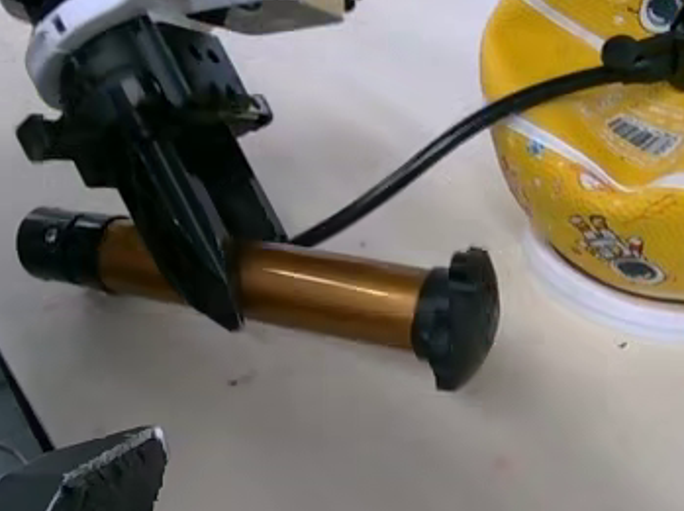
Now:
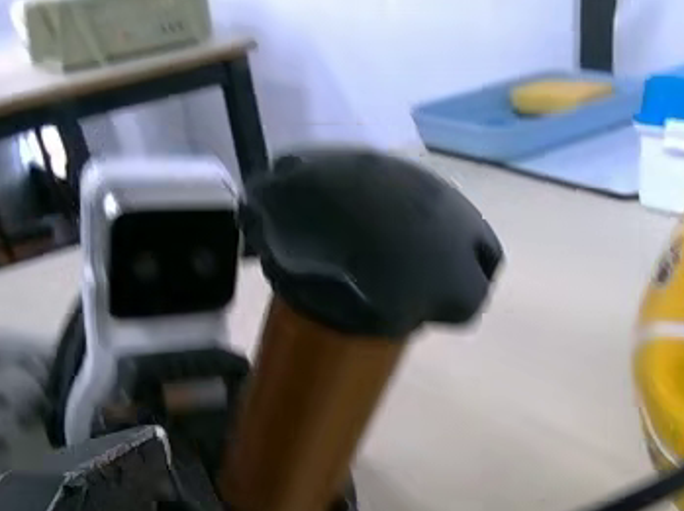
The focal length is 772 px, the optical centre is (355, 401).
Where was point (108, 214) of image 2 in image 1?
out of view
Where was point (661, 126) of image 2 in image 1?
out of view
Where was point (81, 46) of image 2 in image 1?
out of view
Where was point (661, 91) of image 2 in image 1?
out of view
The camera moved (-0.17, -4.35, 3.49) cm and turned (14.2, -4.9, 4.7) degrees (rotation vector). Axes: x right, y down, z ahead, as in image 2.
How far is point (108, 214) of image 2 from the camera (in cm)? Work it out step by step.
Same point in image 1: out of view, so can't triangulate
Estimated depth ≈ 22.5 cm
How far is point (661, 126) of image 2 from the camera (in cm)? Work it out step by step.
Same point in image 1: out of view, so can't triangulate
Estimated depth ≈ 56.8 cm
